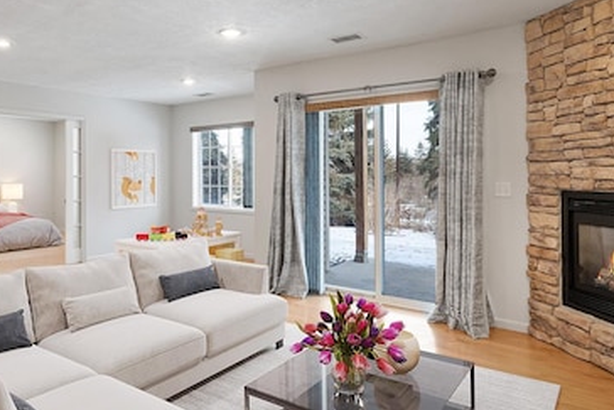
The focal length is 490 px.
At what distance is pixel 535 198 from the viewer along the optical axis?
4257mm

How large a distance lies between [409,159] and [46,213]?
25.7 feet

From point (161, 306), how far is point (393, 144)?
2919mm

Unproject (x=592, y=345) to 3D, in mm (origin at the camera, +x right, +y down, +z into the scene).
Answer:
(1979, 985, 3739)

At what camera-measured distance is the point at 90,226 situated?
263 inches

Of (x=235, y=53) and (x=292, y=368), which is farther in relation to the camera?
(x=235, y=53)

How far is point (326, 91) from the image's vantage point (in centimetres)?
526

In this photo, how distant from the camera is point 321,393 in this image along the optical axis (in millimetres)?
2380

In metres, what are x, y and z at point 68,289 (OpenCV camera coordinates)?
(-1.47, 0.52, 2.84)

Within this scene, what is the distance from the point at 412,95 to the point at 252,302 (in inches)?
101

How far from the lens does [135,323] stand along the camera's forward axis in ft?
9.56

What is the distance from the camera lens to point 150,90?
21.5 feet

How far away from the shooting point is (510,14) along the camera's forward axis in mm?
4052

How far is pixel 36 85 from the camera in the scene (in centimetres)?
595

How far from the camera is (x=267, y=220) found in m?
5.70

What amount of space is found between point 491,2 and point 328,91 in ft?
6.20

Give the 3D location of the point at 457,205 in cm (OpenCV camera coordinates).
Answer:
(129, 0, 451)

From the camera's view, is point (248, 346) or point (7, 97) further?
point (7, 97)

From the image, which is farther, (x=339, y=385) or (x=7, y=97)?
(x=7, y=97)

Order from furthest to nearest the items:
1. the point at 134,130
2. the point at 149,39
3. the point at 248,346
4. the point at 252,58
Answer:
the point at 134,130
the point at 252,58
the point at 149,39
the point at 248,346

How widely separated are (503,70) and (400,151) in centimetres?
117

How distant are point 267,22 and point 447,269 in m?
2.65

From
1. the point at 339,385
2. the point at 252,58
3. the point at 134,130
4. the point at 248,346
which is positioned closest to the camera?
the point at 339,385
